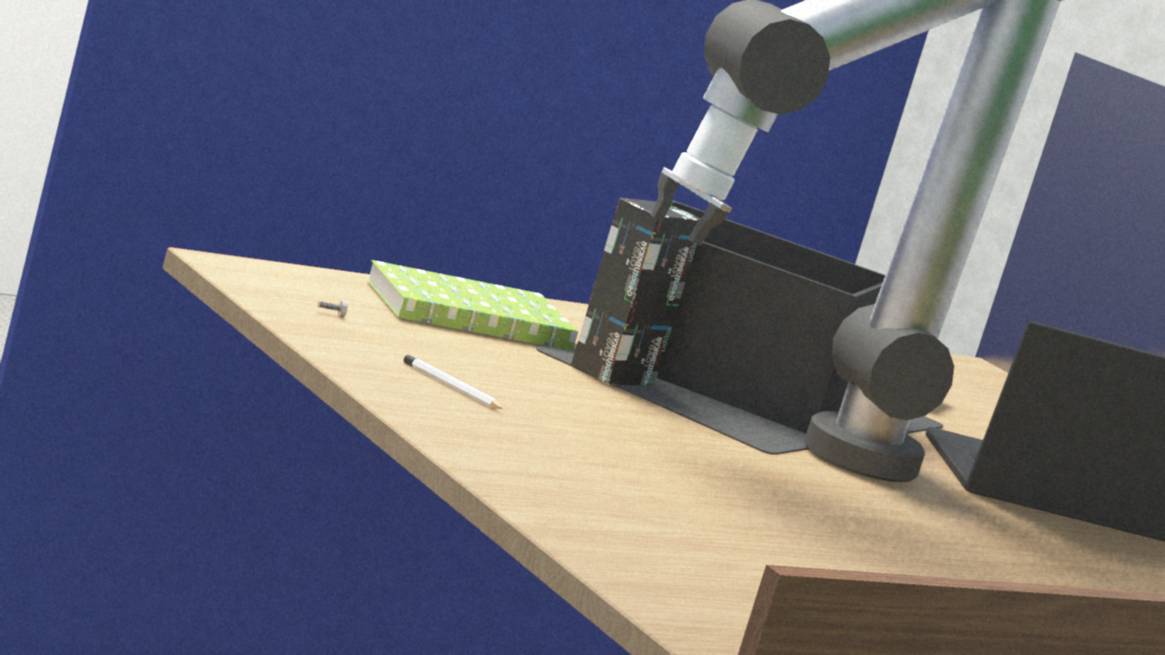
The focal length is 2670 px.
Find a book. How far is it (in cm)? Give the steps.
Position in the image: (471, 306)
Opposite edges: (371, 286), (573, 326)
Size in pixels = √((573 - 371)² + (326 - 286)²) = 206 px
Actual size ≈ 24.2 cm
Distance from the camera = focal length · actual size / size in pixels = 2670 · 24.2 / 206 = 313.7 cm
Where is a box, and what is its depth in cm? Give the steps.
Position in the image: (635, 294)
Opposite edges: (610, 384), (658, 220)
Size in pixels = √((658 - 610)² + (384 - 220)²) = 171 px
Actual size ≈ 19.6 cm
Distance from the camera = focal length · actual size / size in pixels = 2670 · 19.6 / 171 = 306.0 cm
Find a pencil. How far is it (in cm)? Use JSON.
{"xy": [451, 382], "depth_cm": 282.1}
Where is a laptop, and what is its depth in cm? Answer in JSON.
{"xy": [1072, 433], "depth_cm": 299.8}
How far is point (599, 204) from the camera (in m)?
3.789
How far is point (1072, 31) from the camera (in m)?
7.016
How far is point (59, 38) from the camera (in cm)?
540.7
